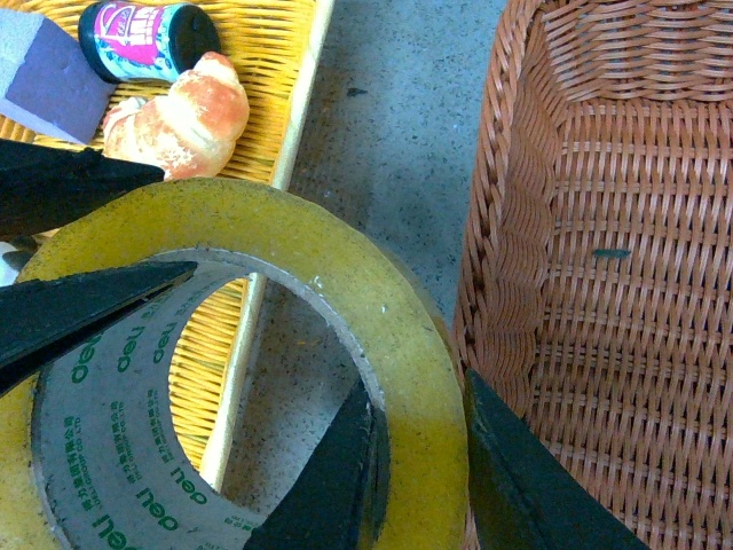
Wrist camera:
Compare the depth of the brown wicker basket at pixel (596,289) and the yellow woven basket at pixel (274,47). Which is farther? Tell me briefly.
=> The yellow woven basket sits farther back.
